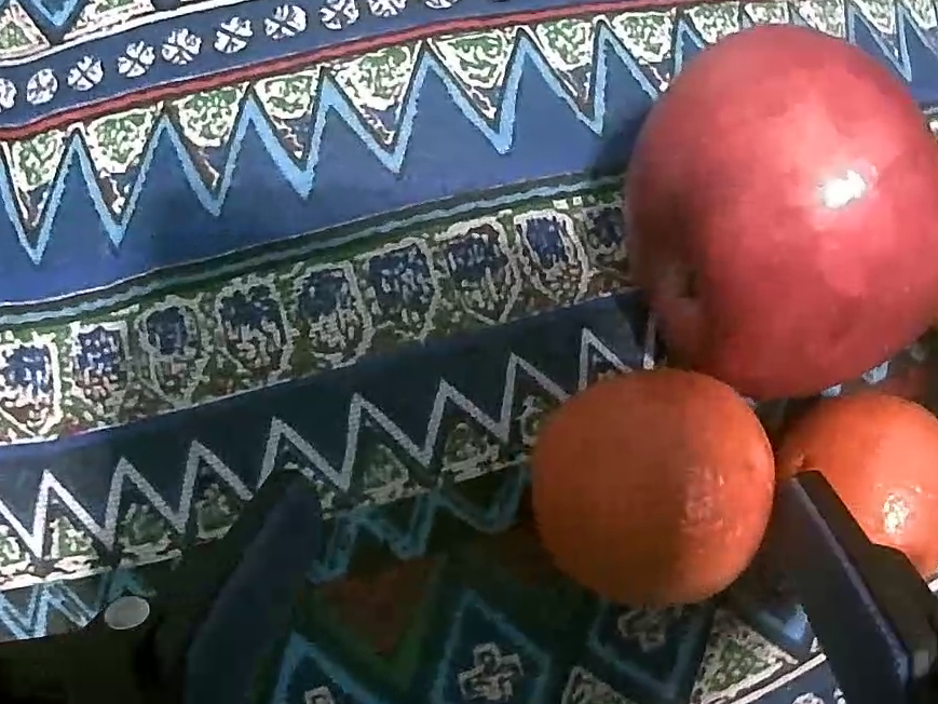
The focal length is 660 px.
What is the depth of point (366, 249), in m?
0.146
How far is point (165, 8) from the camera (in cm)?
14.6
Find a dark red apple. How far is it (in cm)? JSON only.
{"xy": [791, 185], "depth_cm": 10.0}
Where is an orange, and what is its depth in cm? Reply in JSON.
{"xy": [653, 472], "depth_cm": 10.3}
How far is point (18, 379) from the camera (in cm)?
11.2
